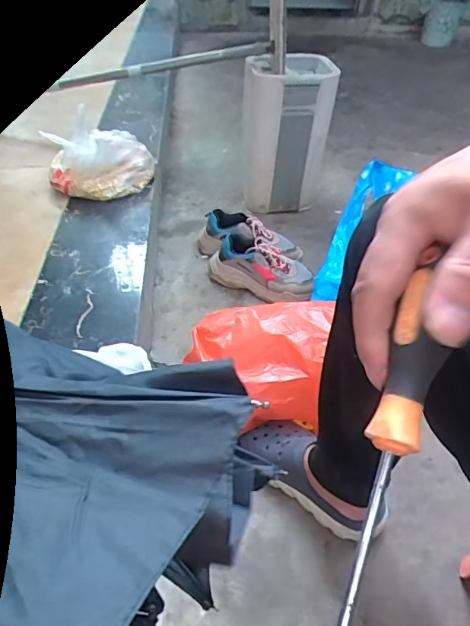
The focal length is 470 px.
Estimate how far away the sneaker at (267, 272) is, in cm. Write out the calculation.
Opposite edges: (212, 255), (312, 292)
True size across the view ≈ 26.0 cm
Size in pixels = √((312 − 212)² + (292 − 255)²) = 107 px
Distance from the camera = focal length × true size ÷ size in pixels = 470 × 26.0 ÷ 107 = 114.2 cm
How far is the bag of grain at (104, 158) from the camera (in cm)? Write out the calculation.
Opposite edges: (51, 163), (157, 162)
True size across the view ≈ 29.2 cm
Size in pixels = √((157 − 51)² + (163 − 162)²) = 106 px
Distance from the camera = focal length × true size ÷ size in pixels = 470 × 29.2 ÷ 106 = 129.5 cm
